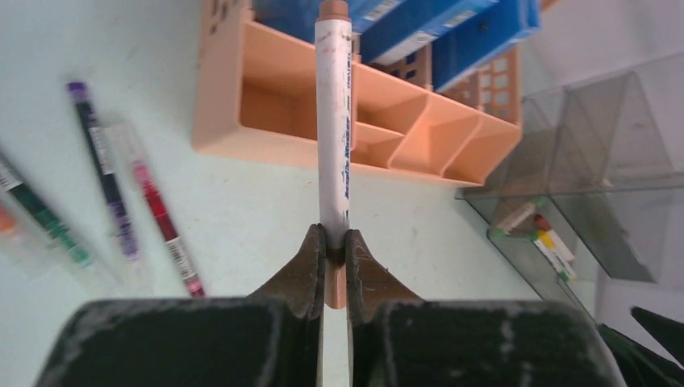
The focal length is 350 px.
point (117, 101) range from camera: 8.9 in
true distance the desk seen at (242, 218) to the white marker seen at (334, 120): 6.9 in
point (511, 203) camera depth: 15.4 in
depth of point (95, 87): 8.7 in
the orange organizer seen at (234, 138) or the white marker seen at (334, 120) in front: The white marker
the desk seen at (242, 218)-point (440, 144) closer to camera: The desk seen at (242, 218)
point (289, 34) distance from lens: 9.4 in
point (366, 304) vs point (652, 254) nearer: Point (366, 304)
